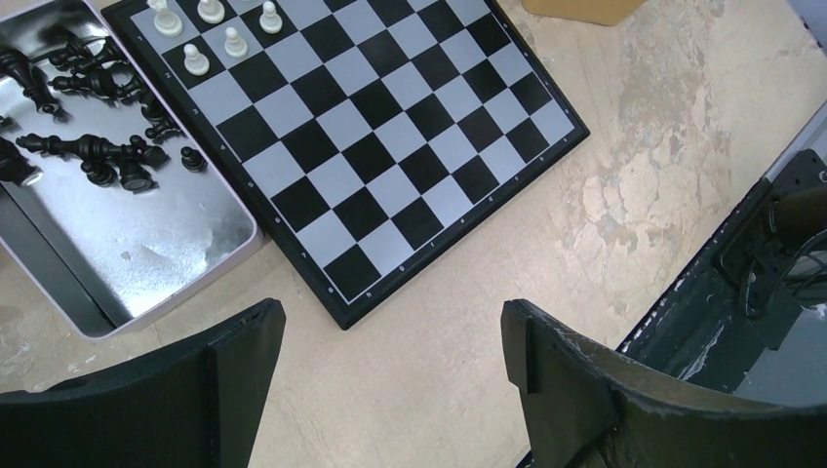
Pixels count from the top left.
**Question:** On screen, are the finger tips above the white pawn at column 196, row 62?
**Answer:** No

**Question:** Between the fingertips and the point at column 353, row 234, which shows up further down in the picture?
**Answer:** The fingertips

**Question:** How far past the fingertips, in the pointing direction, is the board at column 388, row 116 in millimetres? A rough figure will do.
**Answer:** 215 mm

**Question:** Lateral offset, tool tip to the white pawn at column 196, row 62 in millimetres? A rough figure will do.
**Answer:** Left by 152 mm

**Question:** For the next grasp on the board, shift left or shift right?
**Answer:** Left

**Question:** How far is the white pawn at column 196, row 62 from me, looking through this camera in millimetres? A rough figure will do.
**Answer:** 297 mm

